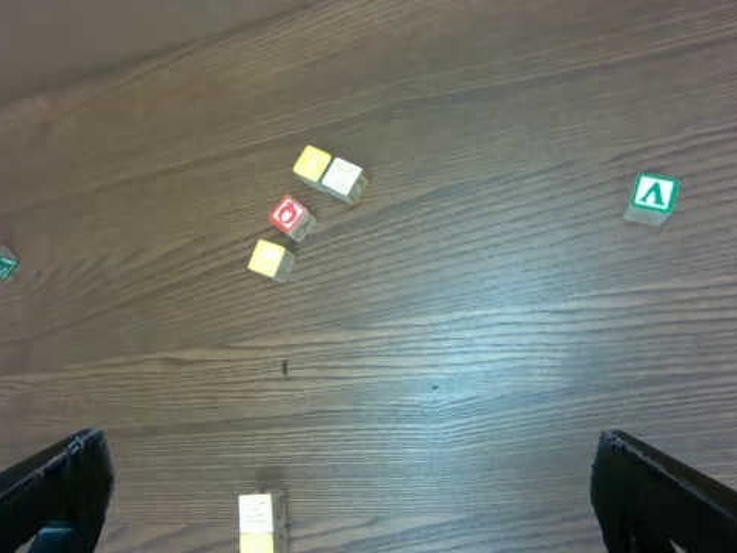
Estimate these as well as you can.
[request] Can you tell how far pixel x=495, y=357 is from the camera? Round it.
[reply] 0.42 m
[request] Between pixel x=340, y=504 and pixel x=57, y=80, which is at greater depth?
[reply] pixel x=57, y=80
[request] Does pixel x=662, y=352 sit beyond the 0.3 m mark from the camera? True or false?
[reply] true
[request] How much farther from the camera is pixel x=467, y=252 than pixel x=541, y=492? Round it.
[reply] 0.06 m
